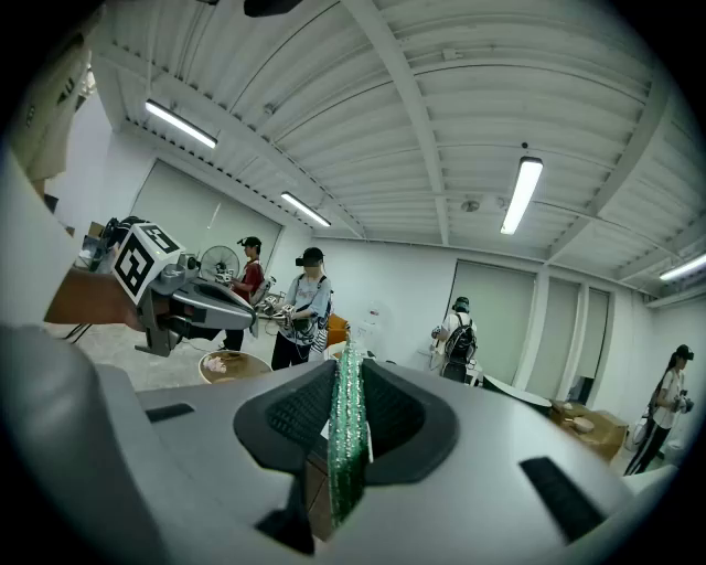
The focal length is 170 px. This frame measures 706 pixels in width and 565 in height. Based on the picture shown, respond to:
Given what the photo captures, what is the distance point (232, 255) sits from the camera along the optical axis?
2821mm

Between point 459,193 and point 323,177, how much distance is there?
197.2 centimetres

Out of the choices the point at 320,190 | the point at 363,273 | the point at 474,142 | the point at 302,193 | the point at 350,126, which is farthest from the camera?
the point at 363,273

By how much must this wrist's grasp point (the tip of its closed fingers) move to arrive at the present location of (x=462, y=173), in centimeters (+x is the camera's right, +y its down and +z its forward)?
(123.7, -123.9, 138.4)

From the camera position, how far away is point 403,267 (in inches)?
138.21

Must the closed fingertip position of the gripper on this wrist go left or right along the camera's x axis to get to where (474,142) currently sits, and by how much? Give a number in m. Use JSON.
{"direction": "right", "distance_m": 1.122}

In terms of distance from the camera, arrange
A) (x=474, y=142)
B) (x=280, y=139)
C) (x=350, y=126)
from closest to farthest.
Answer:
1. (x=474, y=142)
2. (x=350, y=126)
3. (x=280, y=139)

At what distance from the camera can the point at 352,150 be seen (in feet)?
5.59

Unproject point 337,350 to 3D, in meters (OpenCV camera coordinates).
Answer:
(-0.306, 1.299, 2.844)

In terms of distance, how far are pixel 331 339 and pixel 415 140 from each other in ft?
11.53

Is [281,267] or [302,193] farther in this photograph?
[281,267]

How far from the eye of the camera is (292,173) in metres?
2.20

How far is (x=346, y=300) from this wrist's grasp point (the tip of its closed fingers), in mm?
3953

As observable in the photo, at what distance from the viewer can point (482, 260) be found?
2.70 m

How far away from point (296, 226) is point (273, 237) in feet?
2.51

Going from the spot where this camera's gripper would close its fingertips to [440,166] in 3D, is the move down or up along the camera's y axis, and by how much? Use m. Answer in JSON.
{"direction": "up", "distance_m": 1.309}

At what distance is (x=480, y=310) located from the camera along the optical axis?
2.57 metres

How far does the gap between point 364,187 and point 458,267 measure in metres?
2.35

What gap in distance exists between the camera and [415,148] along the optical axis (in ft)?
4.65

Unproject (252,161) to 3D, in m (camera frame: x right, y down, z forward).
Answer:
(-1.793, -2.060, 2.284)

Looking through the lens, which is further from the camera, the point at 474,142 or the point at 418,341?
the point at 418,341

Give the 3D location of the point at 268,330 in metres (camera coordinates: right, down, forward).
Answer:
(-2.015, 1.228, 3.568)

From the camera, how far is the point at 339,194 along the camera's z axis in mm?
2787

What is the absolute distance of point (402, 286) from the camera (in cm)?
341.8

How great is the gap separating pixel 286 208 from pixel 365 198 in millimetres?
2515

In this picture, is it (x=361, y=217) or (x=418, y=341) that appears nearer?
(x=418, y=341)

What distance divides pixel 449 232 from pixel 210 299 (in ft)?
11.14
